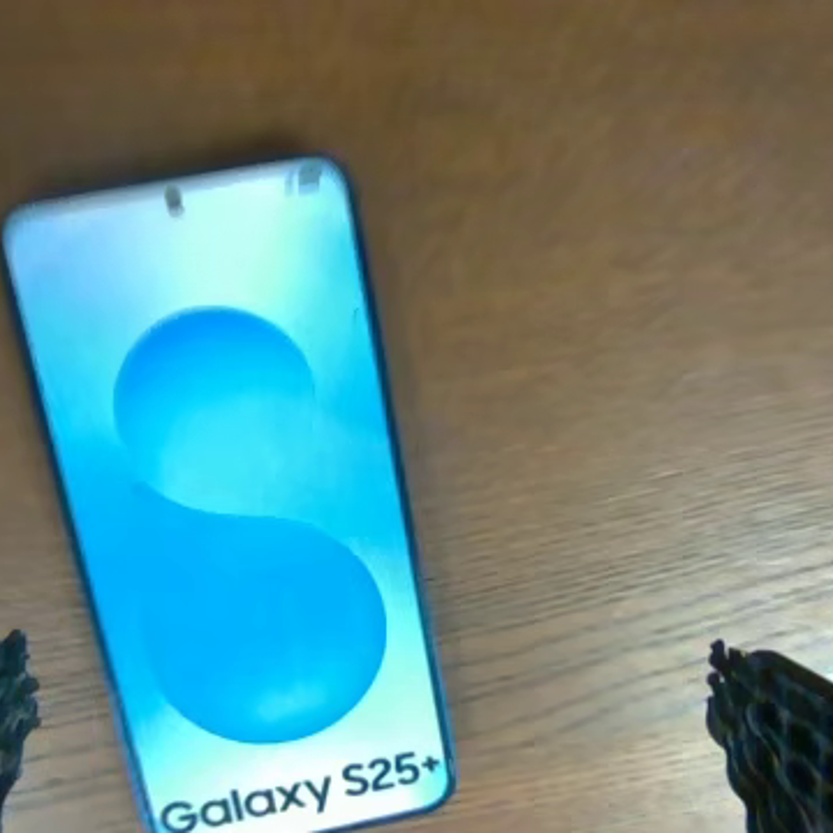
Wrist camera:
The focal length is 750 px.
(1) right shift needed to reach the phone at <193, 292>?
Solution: no
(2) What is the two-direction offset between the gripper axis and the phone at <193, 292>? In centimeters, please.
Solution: left by 4.2 centimeters / up by 2.5 centimeters
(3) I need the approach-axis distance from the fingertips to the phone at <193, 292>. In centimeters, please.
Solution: 8.8 centimeters
